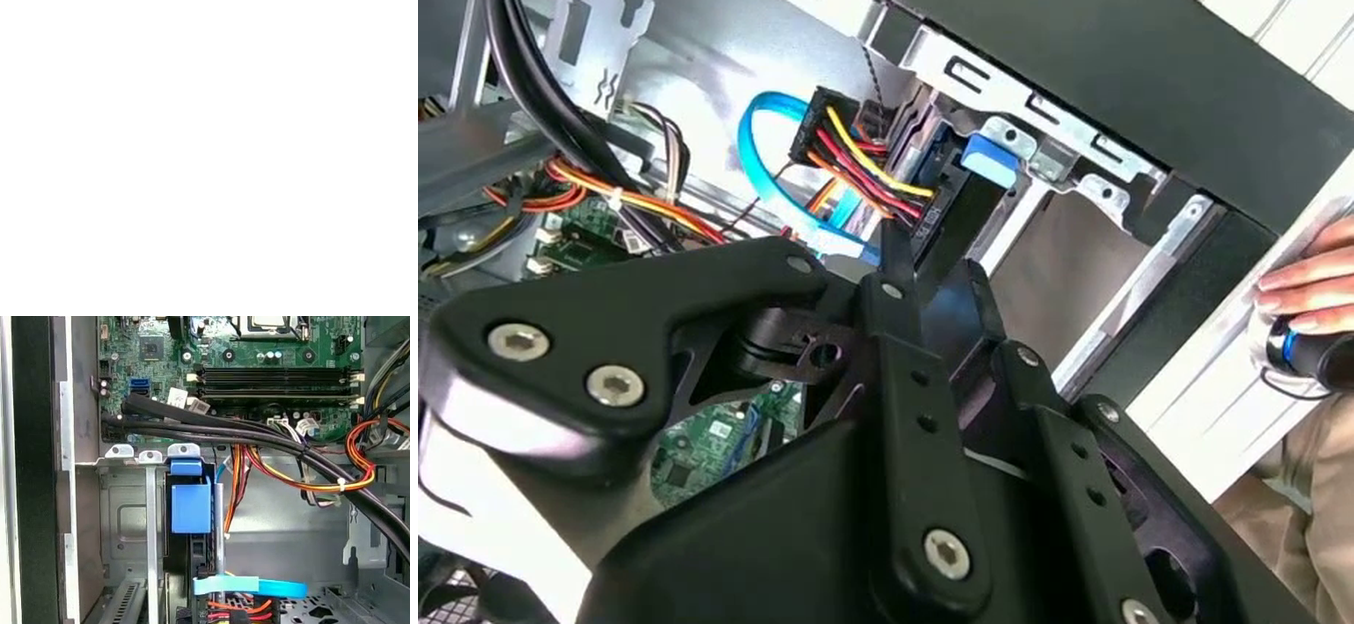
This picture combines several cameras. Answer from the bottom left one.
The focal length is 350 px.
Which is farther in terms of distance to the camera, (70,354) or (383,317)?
(383,317)

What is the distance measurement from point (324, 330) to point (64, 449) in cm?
27.2

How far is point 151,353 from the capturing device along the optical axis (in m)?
0.323

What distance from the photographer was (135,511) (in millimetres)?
335

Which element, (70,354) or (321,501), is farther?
(321,501)

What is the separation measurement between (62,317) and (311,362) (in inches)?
9.26

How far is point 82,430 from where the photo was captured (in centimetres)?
27.1

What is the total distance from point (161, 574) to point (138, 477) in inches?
6.29

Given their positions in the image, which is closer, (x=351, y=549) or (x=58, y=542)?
(x=58, y=542)

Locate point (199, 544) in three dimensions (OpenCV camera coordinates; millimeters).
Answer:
(-3, 41, 190)

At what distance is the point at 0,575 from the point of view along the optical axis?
332 millimetres

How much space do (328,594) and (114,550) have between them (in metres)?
0.211

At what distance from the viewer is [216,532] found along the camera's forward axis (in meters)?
0.197

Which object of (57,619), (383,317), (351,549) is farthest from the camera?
(383,317)

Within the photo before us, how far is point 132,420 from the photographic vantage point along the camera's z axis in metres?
0.272

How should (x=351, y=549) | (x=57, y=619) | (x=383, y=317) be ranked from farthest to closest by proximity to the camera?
(x=383, y=317) → (x=351, y=549) → (x=57, y=619)

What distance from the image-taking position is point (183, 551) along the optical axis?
7.44 inches

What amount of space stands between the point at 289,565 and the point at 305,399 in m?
0.161

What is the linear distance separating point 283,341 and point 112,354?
15.8cm

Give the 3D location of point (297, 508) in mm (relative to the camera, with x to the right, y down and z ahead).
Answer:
(92, 38, 349)

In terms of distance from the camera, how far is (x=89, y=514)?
288 millimetres

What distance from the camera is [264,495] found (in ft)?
1.137

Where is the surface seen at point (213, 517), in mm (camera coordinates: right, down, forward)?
(5, 27, 196)
